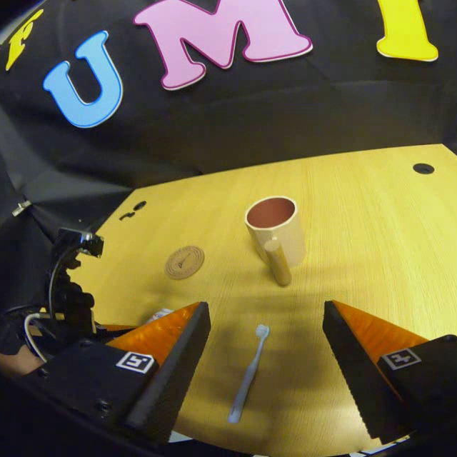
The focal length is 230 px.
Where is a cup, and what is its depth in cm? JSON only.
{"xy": [272, 215], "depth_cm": 36.1}
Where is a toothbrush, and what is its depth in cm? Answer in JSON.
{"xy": [263, 329], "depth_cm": 26.4}
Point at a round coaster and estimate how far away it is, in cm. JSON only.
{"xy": [186, 259], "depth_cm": 42.5}
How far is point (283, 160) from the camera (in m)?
0.635
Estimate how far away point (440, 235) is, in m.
0.285
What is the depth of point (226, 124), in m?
0.552
